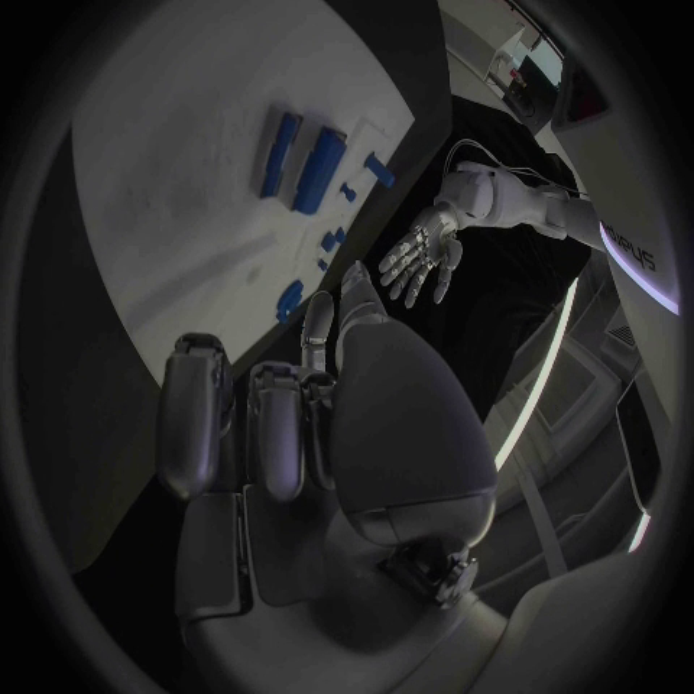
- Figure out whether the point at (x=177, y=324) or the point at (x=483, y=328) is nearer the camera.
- The point at (x=177, y=324).
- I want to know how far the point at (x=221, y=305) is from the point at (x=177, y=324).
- About 1.9 inches.
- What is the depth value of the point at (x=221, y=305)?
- About 6.1 inches.
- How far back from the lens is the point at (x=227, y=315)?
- About 6.9 inches.
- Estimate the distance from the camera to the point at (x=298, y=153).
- About 4.2 inches.
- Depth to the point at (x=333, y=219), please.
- About 9.9 inches.
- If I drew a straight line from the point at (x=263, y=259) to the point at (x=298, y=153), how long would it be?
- About 3.5 inches.
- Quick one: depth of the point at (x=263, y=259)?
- About 6.8 inches.
